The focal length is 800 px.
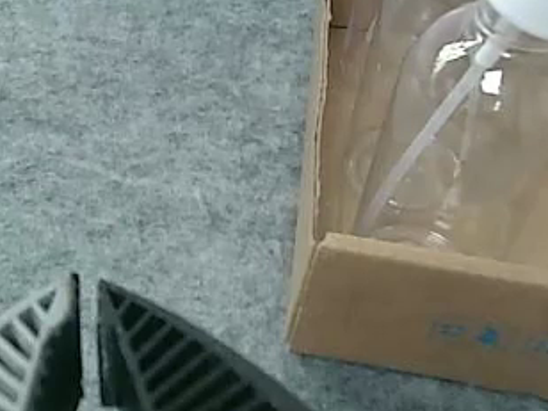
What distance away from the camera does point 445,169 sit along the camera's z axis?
24.1 cm

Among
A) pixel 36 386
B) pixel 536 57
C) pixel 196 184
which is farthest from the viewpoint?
pixel 196 184

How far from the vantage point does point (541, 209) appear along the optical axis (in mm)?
312

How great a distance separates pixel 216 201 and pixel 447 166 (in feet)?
0.29

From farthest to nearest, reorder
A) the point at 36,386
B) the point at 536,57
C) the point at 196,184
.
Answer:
1. the point at 196,184
2. the point at 536,57
3. the point at 36,386

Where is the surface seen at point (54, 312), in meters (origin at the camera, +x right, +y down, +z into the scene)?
(-0.033, 0.016, 0.118)

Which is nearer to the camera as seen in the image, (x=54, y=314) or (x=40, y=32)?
(x=54, y=314)

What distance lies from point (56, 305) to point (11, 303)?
0.474ft

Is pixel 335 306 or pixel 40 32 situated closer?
pixel 335 306

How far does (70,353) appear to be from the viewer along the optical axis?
119 millimetres

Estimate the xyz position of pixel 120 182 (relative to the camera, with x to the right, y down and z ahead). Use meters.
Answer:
(-0.057, -0.008, 0.293)

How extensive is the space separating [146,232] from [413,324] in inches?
3.91

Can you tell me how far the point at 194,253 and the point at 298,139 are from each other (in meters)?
0.07

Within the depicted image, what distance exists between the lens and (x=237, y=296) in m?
0.27

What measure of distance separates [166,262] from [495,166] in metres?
0.11

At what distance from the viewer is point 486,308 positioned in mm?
219

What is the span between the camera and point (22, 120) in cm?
30.8

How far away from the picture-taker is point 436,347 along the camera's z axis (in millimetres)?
239

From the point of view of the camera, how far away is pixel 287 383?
24.9 cm

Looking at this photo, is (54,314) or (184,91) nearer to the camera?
(54,314)

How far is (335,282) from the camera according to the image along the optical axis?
0.718 ft

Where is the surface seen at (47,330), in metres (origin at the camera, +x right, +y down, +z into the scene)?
(-0.032, 0.018, 0.113)

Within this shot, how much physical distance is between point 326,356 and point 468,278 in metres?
0.06
